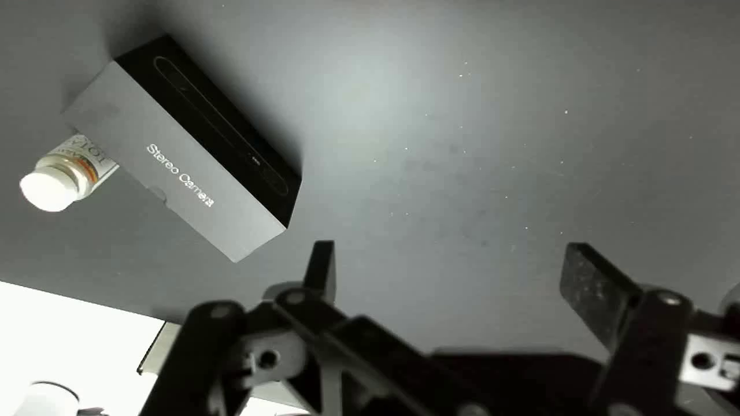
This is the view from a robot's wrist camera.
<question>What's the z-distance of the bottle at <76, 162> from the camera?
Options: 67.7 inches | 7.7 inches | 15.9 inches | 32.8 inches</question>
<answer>15.9 inches</answer>
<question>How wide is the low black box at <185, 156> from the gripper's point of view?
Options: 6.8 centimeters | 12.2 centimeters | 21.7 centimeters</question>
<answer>12.2 centimeters</answer>
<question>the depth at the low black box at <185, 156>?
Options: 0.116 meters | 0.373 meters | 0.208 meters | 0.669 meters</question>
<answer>0.373 meters</answer>
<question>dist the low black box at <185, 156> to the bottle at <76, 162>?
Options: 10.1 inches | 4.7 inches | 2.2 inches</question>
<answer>4.7 inches</answer>
